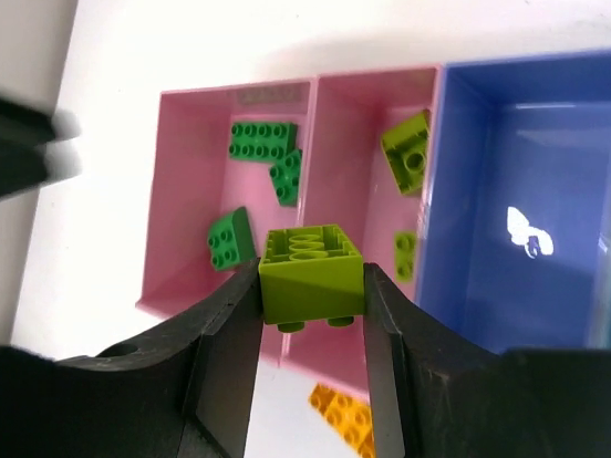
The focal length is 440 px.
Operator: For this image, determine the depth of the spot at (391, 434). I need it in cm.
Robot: 7.4 centimetres
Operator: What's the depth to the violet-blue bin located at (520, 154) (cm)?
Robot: 23.6 centimetres
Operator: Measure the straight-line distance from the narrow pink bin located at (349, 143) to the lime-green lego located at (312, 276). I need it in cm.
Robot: 15.6 centimetres
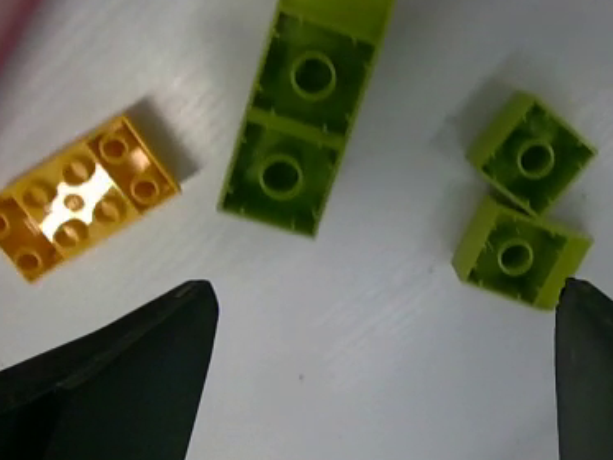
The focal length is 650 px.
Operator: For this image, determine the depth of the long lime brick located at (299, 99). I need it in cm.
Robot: 19.3 centimetres
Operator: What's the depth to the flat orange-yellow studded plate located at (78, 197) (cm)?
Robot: 22.3 centimetres
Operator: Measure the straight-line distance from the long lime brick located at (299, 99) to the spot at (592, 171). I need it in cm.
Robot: 12.1 centimetres
